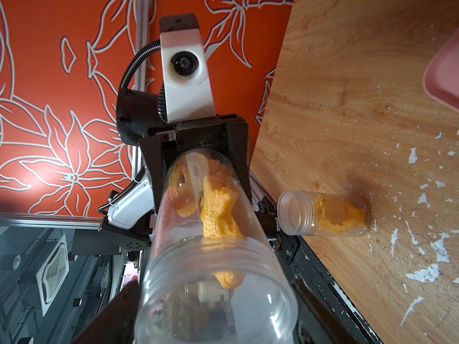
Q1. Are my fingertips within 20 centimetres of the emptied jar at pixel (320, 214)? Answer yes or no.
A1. no

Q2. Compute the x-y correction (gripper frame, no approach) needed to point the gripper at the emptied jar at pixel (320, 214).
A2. 15.6 centimetres to the right, then 9.6 centimetres down

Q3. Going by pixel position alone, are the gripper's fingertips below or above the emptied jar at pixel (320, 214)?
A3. below

